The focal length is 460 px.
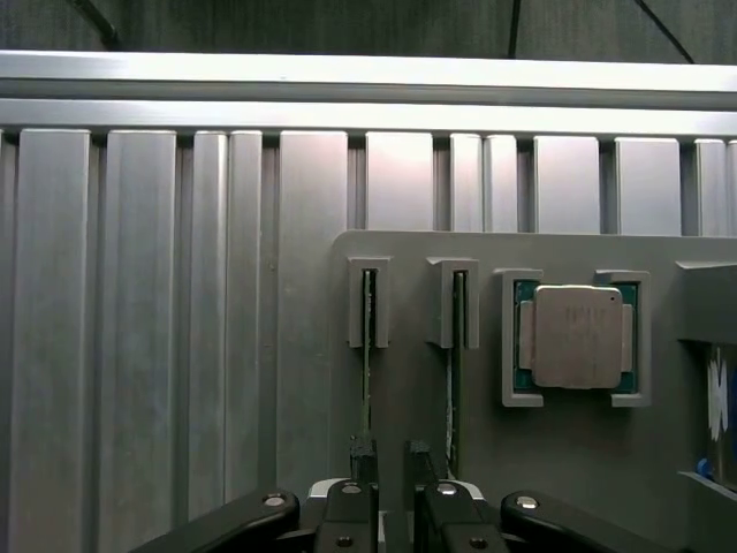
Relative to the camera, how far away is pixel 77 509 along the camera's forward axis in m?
0.201

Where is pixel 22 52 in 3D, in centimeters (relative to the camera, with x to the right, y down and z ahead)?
(-16.0, -10.6, 20.8)

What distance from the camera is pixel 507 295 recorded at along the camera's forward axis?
7.58 inches

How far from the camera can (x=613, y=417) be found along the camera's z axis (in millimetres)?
203

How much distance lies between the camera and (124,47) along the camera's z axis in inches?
41.22

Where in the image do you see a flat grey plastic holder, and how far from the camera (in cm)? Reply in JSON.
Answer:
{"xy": [554, 462], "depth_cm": 20.1}

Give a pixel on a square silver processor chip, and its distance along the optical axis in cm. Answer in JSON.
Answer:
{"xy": [572, 336], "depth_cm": 18.9}

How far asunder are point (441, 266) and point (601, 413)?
10.2 cm

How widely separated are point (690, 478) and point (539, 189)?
0.479 feet

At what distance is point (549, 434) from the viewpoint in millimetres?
201

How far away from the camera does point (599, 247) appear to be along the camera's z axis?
20.6 cm

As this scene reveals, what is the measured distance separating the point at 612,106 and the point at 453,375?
15.4 cm

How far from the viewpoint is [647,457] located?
203 mm

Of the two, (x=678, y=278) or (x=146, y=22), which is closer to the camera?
(x=678, y=278)

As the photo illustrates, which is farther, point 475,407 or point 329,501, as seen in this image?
point 475,407

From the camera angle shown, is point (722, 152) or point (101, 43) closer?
point (722, 152)

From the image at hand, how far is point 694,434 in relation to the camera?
8.03 inches

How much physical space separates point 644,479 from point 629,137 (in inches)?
6.30

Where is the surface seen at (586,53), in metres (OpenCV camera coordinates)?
(0.541, -0.564, 1.108)
